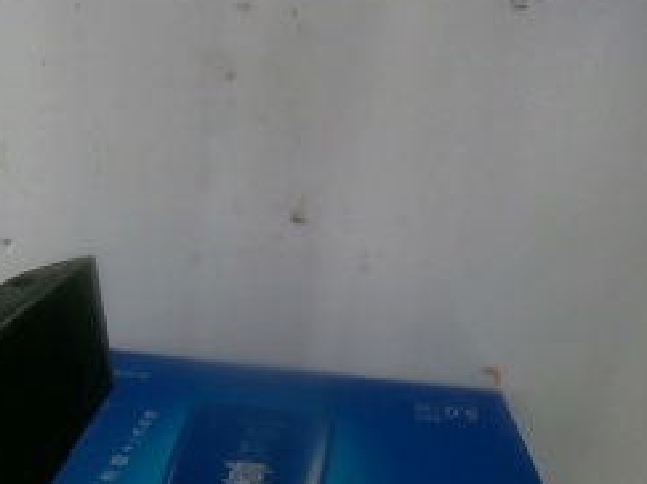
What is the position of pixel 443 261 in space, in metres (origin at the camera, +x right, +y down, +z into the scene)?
(0.061, 0.010, 0.294)

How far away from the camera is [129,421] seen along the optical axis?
0.252 meters

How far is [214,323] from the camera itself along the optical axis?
12.12 inches

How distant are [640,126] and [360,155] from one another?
0.134m

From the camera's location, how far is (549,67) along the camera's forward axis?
0.880 ft

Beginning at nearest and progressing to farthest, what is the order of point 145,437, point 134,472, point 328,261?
point 134,472 < point 145,437 < point 328,261

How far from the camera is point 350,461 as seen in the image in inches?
9.42

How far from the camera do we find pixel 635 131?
0.898 ft

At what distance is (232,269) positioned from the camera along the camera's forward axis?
0.984 ft

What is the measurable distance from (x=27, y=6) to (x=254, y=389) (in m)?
0.211

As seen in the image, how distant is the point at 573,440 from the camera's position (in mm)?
317

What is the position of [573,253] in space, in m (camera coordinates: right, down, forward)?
(0.127, 0.006, 0.290)

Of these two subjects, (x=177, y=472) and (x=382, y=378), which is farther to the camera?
(x=382, y=378)

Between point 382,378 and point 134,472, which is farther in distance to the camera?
point 382,378

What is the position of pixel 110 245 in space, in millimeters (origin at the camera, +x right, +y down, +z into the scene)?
(-110, 2, 300)

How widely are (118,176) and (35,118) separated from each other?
0.157ft

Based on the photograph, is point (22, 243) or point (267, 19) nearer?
point (267, 19)

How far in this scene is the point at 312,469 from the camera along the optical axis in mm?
232

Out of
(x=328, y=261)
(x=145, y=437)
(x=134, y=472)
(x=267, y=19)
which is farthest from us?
(x=328, y=261)

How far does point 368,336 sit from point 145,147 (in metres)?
0.149

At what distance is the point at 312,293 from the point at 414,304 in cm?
5.3

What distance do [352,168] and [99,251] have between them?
0.138 meters

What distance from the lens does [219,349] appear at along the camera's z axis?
312 millimetres
